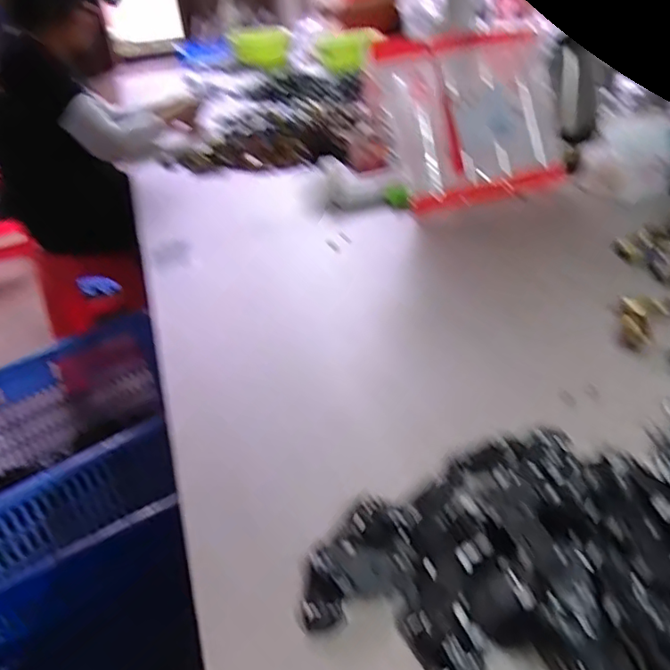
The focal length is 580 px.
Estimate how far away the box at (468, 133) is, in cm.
100.7
